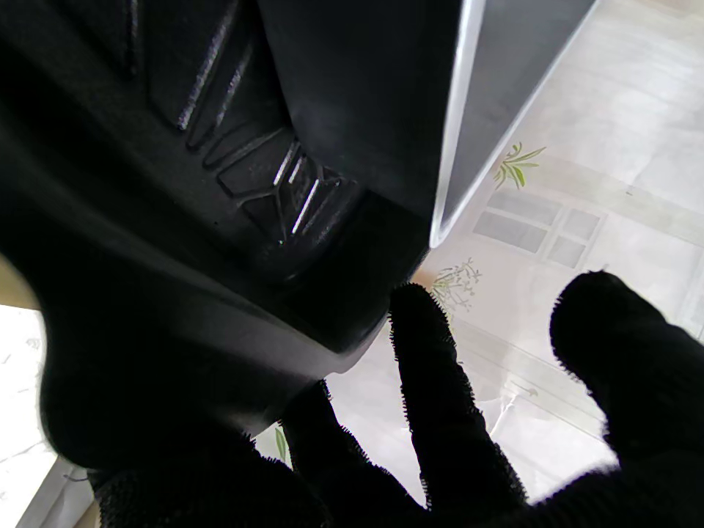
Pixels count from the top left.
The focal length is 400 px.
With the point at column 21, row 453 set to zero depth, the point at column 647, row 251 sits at 0.10 m.
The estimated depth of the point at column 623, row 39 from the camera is 0.60 m.
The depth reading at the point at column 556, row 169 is 0.54 m.
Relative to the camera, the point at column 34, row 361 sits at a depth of 0.34 m.
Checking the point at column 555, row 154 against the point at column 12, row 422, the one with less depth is the point at column 12, row 422.
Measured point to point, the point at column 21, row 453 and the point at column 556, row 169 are 0.68 m apart.
